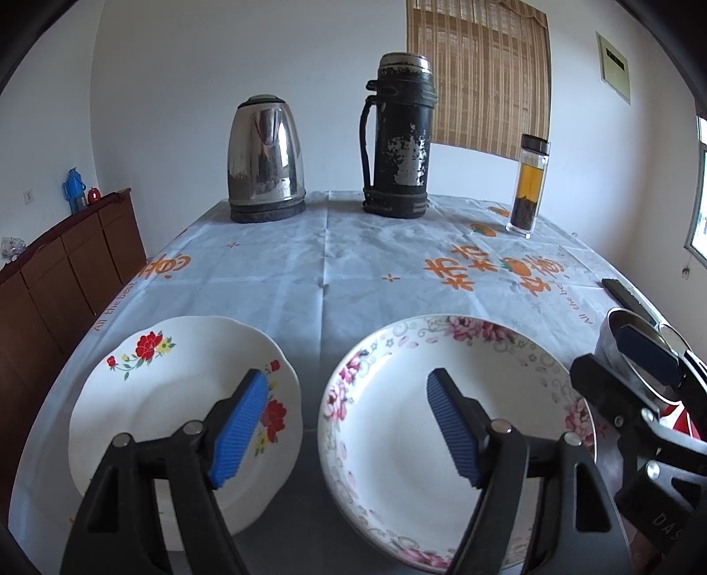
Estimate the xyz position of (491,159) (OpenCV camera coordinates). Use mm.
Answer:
(1060, -1033, 1552)

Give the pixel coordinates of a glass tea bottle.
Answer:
[528,186]

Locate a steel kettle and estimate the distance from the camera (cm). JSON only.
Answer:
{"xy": [264, 159], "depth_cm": 42.9}

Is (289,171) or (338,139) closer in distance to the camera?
(289,171)

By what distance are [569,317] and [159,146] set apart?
235.6 cm

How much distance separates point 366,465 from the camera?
130 mm

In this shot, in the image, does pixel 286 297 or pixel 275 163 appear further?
pixel 275 163

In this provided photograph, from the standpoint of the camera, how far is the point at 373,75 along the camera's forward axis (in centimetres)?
124.0

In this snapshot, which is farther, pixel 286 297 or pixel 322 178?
pixel 322 178

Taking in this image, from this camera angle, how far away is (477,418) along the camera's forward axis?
0.08 meters

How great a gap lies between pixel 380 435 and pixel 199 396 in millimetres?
130

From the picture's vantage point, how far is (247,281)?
1.000 feet

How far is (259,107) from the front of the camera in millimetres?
371

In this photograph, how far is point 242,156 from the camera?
422 mm

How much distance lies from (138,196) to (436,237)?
2342mm

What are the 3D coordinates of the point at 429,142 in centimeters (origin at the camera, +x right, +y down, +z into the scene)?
(15.9, -30.2, 42.9)

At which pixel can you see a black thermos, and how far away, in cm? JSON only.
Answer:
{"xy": [400, 137], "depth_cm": 41.0}

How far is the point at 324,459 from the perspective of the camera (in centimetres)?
10.7

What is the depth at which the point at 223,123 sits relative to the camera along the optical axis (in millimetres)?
1387

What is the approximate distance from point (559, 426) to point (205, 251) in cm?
47.3
